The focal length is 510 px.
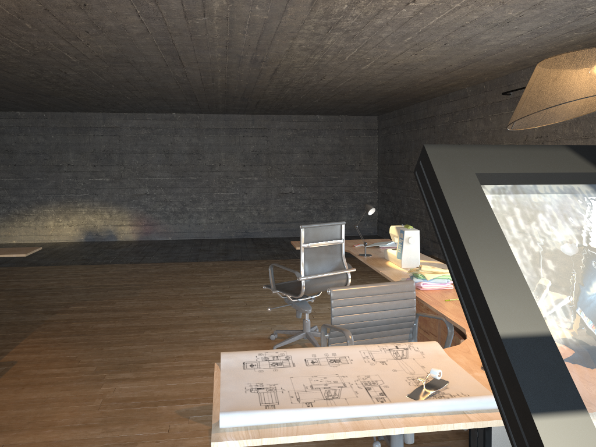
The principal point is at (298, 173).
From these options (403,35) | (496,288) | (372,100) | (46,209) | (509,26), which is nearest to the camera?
(496,288)

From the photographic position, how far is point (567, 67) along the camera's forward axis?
1831 mm

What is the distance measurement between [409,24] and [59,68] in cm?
388

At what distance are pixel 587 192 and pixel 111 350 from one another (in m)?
8.33

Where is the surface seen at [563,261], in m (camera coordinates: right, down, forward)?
(8.91, 2.93, 17.24)

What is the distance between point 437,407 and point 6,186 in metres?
10.6

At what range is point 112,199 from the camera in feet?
34.2

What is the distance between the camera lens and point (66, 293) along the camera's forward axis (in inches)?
231

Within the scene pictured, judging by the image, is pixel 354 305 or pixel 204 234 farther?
pixel 204 234

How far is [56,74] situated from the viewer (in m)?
5.96

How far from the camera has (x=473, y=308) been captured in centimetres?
21

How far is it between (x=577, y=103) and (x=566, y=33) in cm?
237

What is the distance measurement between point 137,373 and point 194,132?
24.4 feet

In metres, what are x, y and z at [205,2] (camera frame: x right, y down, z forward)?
(-0.60, -1.11, 3.33)

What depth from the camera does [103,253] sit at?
896 cm

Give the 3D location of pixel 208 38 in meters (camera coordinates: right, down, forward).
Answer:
(-0.75, -1.13, 4.30)

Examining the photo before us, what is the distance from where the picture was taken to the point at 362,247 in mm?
4478

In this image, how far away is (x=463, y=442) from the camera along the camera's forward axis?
8.86ft

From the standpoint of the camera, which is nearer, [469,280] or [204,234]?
[469,280]

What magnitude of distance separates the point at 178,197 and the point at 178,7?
7.51 m

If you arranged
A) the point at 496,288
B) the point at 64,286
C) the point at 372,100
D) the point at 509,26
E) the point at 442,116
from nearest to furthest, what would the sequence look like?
the point at 496,288 < the point at 509,26 < the point at 64,286 < the point at 442,116 < the point at 372,100

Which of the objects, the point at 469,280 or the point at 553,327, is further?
the point at 553,327

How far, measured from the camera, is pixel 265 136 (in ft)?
35.5
